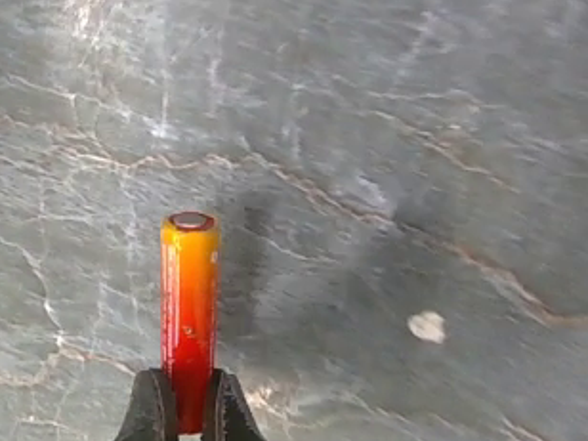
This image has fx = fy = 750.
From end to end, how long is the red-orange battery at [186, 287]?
roughly 4.2 cm
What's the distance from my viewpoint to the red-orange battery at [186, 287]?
roughly 13.2 cm
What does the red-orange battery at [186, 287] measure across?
roughly 1.0 cm
